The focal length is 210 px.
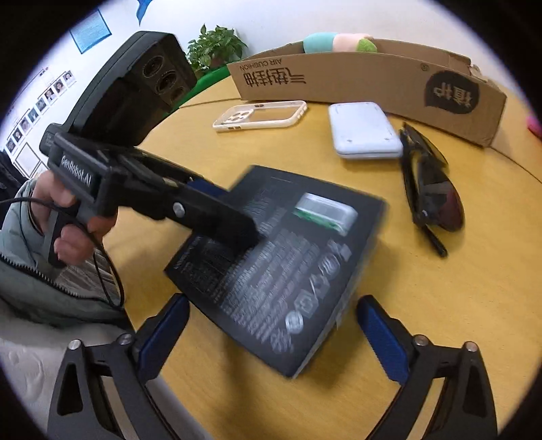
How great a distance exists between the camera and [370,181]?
0.533 ft

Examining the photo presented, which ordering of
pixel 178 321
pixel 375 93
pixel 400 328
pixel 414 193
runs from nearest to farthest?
pixel 400 328 → pixel 178 321 → pixel 414 193 → pixel 375 93

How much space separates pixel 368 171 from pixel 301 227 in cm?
11.2

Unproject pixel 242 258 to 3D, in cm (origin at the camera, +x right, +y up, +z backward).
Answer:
(-1.5, -1.2, -10.2)

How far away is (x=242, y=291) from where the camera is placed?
0.093 metres

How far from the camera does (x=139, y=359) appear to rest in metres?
0.056

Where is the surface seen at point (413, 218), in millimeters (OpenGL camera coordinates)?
(98, 11, -122)

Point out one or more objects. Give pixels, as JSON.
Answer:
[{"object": "clear phone case", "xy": [261, 115]}]

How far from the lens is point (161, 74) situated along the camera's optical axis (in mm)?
98

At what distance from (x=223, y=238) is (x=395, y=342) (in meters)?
0.092

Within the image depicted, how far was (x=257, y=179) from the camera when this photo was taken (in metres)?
0.136

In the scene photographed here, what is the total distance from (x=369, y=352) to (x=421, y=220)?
87 millimetres

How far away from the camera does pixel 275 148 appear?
229mm

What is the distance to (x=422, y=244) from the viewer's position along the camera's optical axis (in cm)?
12.0

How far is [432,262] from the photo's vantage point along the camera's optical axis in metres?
0.111

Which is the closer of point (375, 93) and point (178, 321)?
point (178, 321)

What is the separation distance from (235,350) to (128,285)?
0.488ft

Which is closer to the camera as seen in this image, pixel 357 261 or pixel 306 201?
pixel 357 261
